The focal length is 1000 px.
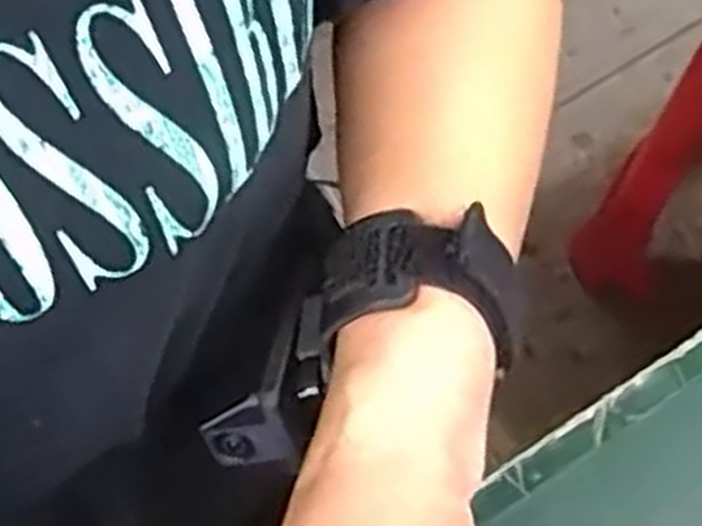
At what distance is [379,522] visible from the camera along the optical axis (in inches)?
8.78

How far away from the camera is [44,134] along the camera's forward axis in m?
0.21

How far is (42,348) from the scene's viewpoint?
247 millimetres

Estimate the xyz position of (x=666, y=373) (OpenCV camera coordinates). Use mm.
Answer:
(108, 38, 329)

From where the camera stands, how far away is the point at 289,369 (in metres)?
0.30

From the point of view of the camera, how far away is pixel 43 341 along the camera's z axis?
245 millimetres

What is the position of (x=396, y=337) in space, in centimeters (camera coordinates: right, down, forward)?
(1.2, 2.0, 25.7)

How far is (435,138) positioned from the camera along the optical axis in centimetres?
31.4

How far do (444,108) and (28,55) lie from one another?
0.14 metres

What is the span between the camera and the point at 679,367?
329 millimetres

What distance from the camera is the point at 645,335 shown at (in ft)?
3.61

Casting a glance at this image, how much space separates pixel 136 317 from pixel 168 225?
0.03m

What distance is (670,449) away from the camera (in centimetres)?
31.5

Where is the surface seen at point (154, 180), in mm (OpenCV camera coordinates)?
(-42, -17, 230)
